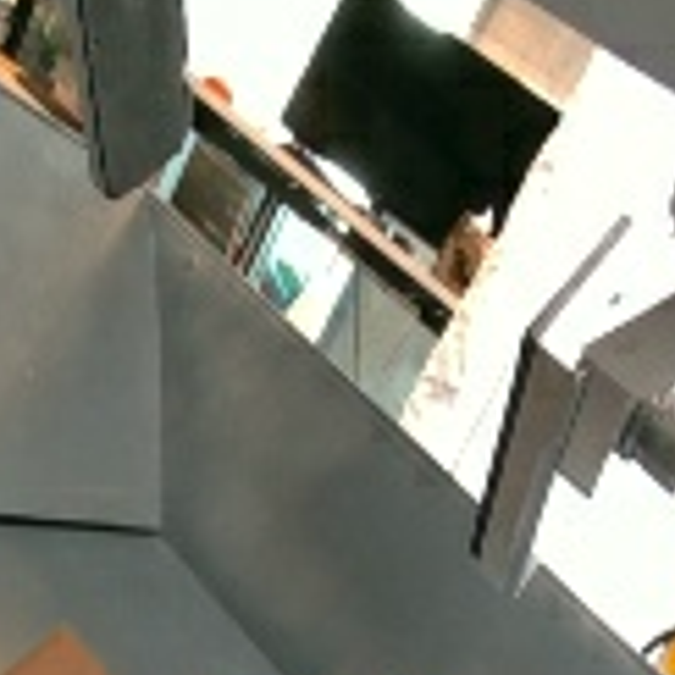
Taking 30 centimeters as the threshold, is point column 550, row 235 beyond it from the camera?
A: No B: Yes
B
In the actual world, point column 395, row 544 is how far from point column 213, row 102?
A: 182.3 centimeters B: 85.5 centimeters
A
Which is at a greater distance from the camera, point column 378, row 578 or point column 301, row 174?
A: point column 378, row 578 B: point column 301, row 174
B
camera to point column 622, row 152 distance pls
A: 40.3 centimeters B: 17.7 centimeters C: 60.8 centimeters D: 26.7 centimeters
C
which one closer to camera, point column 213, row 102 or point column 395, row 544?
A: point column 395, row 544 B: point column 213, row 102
A
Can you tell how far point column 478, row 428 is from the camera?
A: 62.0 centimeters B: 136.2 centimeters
A
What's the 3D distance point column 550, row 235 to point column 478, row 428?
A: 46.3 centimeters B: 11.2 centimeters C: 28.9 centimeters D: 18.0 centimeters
B
